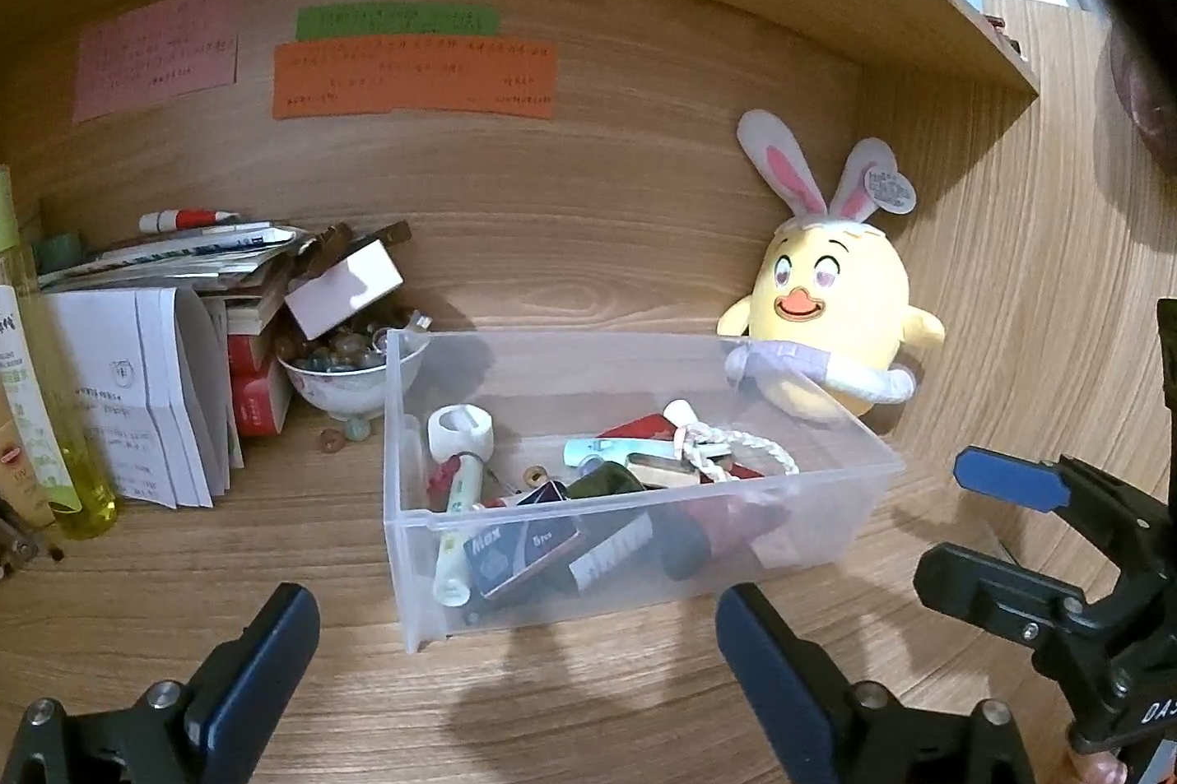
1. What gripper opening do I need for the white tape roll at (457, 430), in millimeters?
38 mm
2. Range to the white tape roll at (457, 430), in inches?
12.2 in
